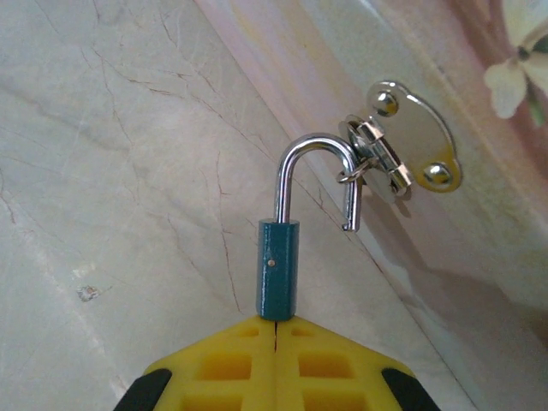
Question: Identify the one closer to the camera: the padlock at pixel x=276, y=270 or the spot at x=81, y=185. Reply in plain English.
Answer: That would be the padlock at pixel x=276, y=270.

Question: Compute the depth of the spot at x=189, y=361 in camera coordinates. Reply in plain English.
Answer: Maybe 6.8 centimetres.

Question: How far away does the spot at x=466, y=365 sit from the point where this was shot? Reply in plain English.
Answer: Around 11.8 centimetres.

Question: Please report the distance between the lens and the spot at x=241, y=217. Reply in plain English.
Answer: Estimated at 13.1 centimetres.

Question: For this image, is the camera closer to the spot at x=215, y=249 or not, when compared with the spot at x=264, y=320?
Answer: Nope.

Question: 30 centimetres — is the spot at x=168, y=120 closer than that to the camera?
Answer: Yep.

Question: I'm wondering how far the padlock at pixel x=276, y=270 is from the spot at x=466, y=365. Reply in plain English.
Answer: Approximately 8.6 centimetres.

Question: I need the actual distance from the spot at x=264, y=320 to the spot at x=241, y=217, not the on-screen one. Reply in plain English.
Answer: I get 5.2 centimetres.

